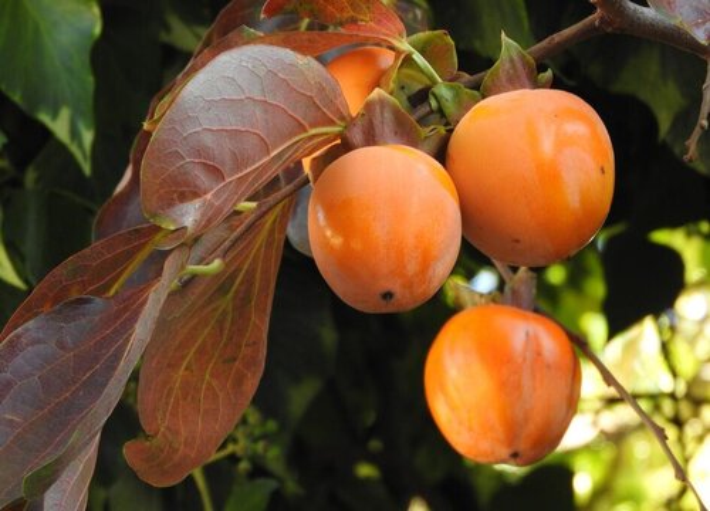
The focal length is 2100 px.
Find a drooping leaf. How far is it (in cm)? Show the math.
Position in the image: (208, 355)
Edge pixels: (151, 483), (287, 202)
Size in pixels = sqrt((287 - 151)^2 + (483 - 202)^2) = 312 px
True size ≈ 12.8 cm
Depth = focal length * true size / size in pixels = 2100 * 12.8 / 312 = 86.2 cm
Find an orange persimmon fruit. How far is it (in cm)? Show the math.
Position in the image: (531, 175)
Edge pixels: (530, 90), (533, 266)
Size in pixels = sqrt((533 - 530)^2 + (266 - 90)^2) = 176 px
True size ≈ 6.5 cm
Depth = focal length * true size / size in pixels = 2100 * 6.5 / 176 = 77.6 cm
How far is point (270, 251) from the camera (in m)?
0.868
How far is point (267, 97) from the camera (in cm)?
76.9
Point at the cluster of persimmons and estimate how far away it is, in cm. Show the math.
Position in the image: (503, 215)
Edge pixels: (389, 50), (517, 462)
Size in pixels = sqrt((517 - 389)^2 + (462 - 50)^2) = 431 px
True size ≈ 15.9 cm
Depth = focal length * true size / size in pixels = 2100 * 15.9 / 431 = 77.5 cm
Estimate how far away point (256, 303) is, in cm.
87.3
